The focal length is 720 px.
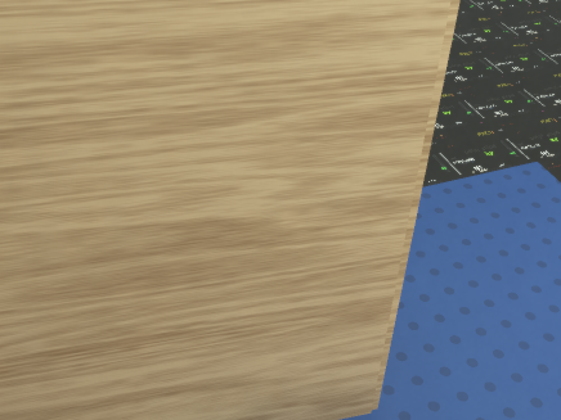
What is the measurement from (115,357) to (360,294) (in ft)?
0.737

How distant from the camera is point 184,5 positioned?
44.5 cm

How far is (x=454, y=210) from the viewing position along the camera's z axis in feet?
3.506

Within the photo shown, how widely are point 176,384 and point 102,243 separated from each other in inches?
7.51

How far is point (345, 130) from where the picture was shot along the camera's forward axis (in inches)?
20.98

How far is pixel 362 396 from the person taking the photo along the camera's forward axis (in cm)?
75.9

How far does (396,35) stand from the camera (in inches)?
19.39

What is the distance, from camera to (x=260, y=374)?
692 millimetres

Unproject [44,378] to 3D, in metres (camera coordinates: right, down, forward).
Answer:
(-0.202, 0.145, 0.623)

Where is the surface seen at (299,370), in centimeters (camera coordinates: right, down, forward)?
(1.9, 15.9, 70.4)

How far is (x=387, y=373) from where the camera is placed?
0.827 metres

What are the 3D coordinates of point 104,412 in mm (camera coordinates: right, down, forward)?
(-163, 189, 672)

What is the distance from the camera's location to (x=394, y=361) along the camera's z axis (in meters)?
0.841

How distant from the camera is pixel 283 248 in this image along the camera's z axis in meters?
0.594
